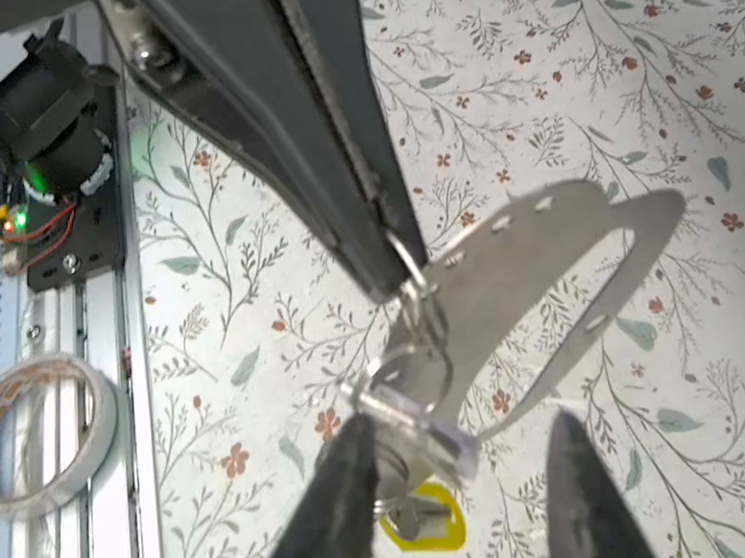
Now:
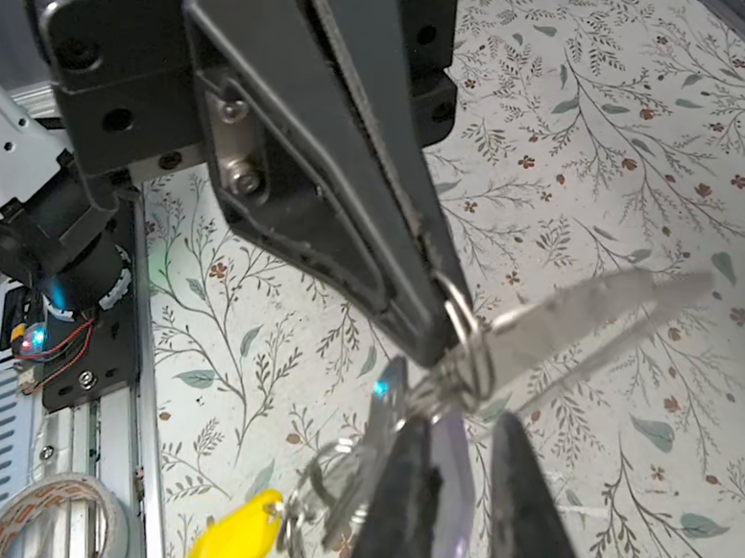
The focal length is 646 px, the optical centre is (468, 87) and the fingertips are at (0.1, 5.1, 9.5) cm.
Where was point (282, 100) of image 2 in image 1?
[196, 30]
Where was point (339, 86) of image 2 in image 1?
[273, 13]
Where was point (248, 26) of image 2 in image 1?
out of view
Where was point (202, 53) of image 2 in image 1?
out of view
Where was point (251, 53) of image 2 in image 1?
out of view
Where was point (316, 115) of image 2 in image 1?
[244, 55]
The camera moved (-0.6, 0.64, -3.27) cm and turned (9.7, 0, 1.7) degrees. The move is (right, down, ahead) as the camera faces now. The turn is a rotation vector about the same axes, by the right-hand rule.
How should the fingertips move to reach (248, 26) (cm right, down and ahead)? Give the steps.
Match in image 1: out of view, so can't triangulate
Estimated depth ≈ 12.8 cm
Right of the camera = (x - centre x) · depth / focal length = (248 - 468) · 12.8 / 646 = -4.4 cm
Down from the camera = (y - centre y) · depth / focal length = (26 - 87) · 12.8 / 646 = -1.2 cm
From the fingertips = (right, down, depth) - fingertips = (-4.4, -1.2, 12.8) - (0.1, 5.1, 9.5) = (-4.5, -6.3, 3.3) cm
Is that point where the fingertips would close? no
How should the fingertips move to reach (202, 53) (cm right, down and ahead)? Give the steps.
Match in image 1: out of view, so can't triangulate
Estimated depth ≈ 13.4 cm
Right of the camera = (x - centre x) · depth / focal length = (202 - 468) · 13.4 / 646 = -5.5 cm
Down from the camera = (y - centre y) · depth / focal length = (53 - 87) · 13.4 / 646 = -0.7 cm
From the fingertips = (right, down, depth) - fingertips = (-5.5, -0.7, 13.4) - (0.1, 5.1, 9.5) = (-5.6, -5.8, 3.9) cm
Is that point where the fingertips would close? no
